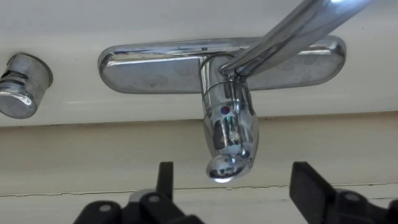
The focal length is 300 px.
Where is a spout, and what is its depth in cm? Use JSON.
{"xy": [295, 34], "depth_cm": 18.7}
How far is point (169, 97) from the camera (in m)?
0.35
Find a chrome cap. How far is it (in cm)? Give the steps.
Pixel: (22, 85)
Edges: (7, 116), (37, 58)
Span in pixels = sqrt((37 - 7)^2 + (116 - 58)^2) = 65 px
Physical span ≈ 6.6 cm
Distance from the camera = focal length * physical span / span in pixels = 300 * 6.6 / 65 = 30.5 cm
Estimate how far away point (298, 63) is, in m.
0.31
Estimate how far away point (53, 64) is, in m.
0.31
